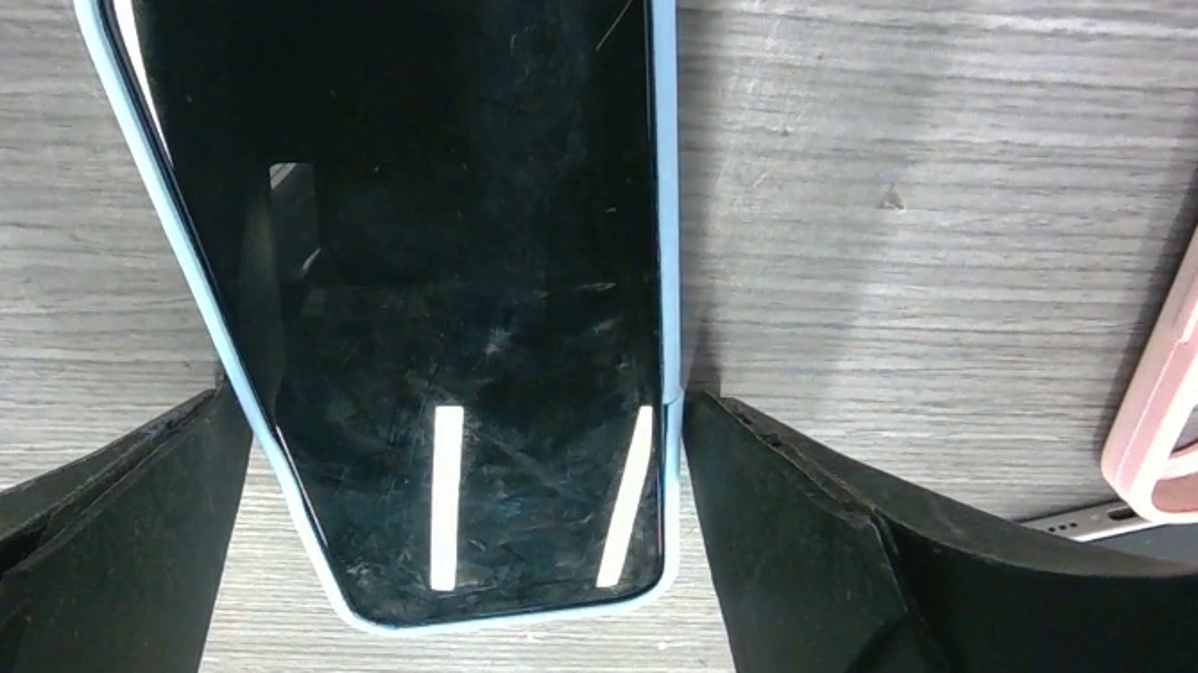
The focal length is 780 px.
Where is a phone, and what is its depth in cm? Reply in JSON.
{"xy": [384, 49], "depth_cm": 10.2}
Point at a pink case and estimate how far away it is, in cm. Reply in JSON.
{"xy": [1180, 484], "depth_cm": 16.0}
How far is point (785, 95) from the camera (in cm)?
11.6
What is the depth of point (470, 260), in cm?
12.0
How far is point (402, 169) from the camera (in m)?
0.111
